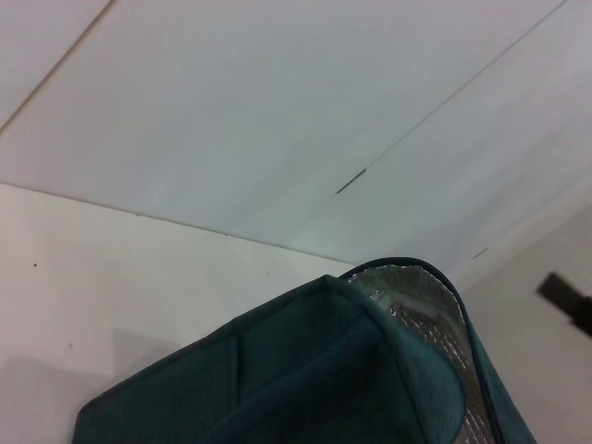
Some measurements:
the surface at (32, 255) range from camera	0.37 m
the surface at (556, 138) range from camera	0.87 m
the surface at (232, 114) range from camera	0.44 m
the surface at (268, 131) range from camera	0.49 m
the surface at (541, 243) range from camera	1.54 m
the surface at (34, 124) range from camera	0.36 m
